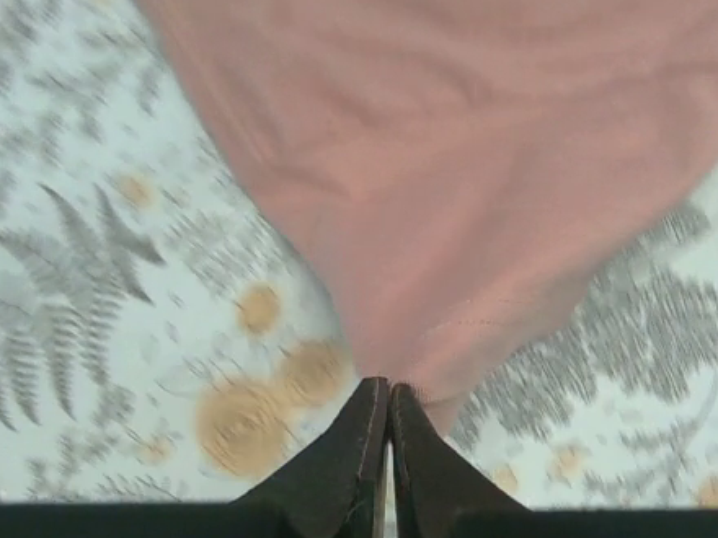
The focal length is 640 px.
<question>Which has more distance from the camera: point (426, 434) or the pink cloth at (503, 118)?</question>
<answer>The pink cloth at (503, 118)</answer>
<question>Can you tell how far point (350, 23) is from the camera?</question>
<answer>Approximately 29.6 cm</answer>
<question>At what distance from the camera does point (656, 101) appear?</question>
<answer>Approximately 27.1 cm</answer>
